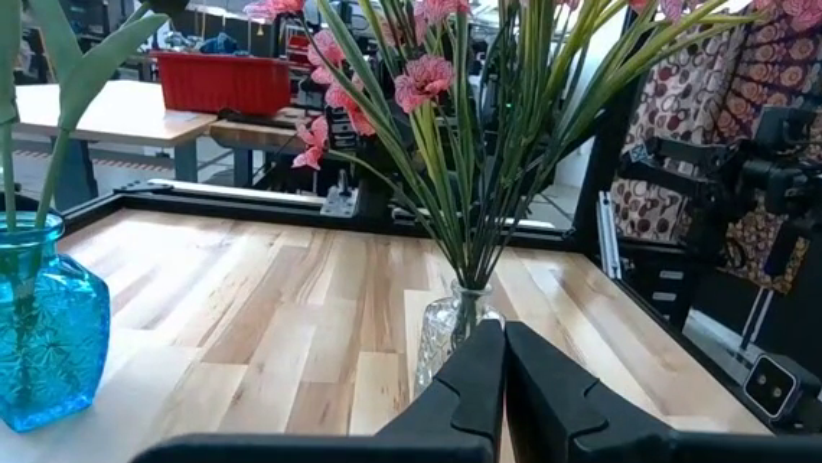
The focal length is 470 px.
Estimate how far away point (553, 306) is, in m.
0.59
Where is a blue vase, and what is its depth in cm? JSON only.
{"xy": [52, 293], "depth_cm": 28.0}
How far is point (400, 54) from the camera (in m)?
0.26
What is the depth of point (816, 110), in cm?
220.9
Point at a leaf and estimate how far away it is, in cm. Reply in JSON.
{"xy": [107, 55], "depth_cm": 29.3}
